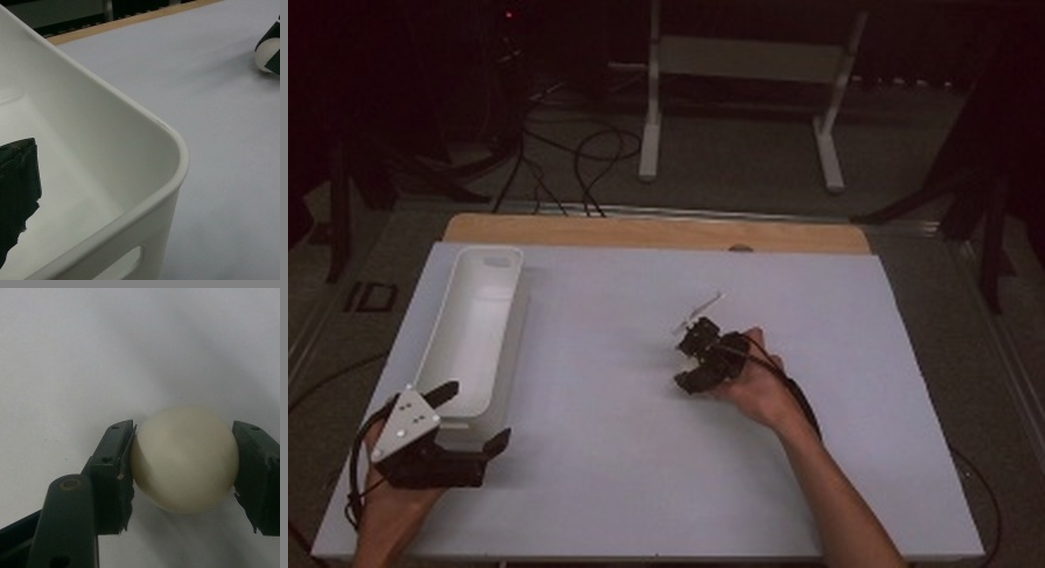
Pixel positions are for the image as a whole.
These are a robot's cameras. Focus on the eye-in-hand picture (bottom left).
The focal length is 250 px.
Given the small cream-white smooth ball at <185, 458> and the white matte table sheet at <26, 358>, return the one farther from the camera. That would be the white matte table sheet.
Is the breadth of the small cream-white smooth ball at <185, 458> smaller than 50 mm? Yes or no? yes
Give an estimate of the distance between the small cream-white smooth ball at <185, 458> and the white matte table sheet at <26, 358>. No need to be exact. It comes to 104 mm.
